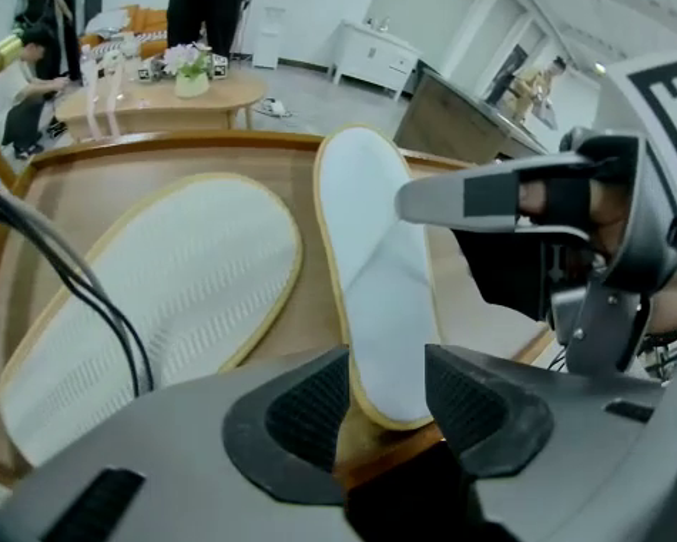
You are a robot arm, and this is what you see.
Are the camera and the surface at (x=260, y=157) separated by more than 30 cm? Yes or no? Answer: No
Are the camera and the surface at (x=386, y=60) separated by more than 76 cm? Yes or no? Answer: Yes
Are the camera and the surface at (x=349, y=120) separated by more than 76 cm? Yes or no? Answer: Yes
